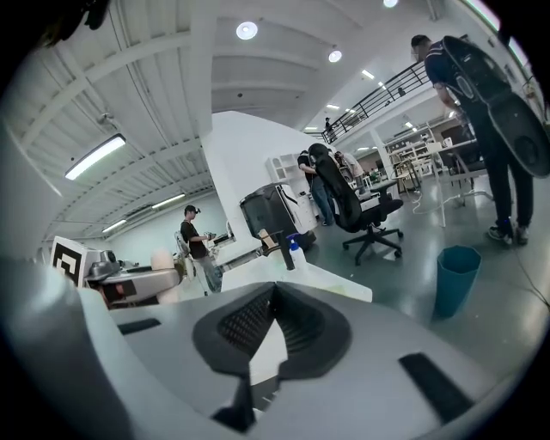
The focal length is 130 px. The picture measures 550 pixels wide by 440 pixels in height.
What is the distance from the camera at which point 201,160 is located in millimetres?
2838

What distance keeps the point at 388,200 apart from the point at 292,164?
8.215 feet

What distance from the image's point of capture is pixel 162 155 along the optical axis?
1.816 m

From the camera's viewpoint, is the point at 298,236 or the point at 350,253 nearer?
the point at 350,253

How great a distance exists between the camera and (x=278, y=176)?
2.819m

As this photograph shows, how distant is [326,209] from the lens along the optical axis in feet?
7.802

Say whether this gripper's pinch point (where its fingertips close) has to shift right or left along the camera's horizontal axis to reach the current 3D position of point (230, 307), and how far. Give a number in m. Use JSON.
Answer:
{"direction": "left", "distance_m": 0.017}

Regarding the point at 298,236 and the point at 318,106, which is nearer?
the point at 298,236

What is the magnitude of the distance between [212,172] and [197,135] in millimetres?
1016

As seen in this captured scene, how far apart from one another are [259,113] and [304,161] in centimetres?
532.7

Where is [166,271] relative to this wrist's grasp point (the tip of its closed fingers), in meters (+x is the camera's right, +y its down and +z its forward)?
(-0.131, 0.013, 0.022)

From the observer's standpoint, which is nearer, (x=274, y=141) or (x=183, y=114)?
(x=183, y=114)

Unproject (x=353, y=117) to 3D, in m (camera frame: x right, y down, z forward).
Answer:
(3.117, -4.050, 3.915)

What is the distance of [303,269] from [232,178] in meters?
2.472

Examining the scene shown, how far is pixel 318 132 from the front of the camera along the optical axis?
5.451 m

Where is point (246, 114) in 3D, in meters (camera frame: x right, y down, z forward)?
(-0.754, -2.678, 2.767)

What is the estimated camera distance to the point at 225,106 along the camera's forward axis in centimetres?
426.9

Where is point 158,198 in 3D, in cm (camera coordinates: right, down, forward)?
(-369.7, -62.3, 325.0)

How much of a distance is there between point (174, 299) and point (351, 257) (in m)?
1.393

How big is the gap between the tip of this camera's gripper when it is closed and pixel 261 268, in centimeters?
63.5

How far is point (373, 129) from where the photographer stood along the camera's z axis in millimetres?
3450

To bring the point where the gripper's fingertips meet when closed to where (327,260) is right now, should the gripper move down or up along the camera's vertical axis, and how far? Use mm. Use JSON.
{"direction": "down", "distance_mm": 396}

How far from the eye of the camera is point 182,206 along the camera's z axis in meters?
4.021

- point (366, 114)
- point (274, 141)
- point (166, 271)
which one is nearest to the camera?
point (166, 271)

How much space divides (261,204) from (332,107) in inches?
257.46

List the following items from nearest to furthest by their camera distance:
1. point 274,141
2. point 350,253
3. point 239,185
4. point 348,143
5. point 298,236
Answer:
point 350,253
point 298,236
point 239,185
point 274,141
point 348,143

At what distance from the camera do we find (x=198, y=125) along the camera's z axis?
4.958 ft
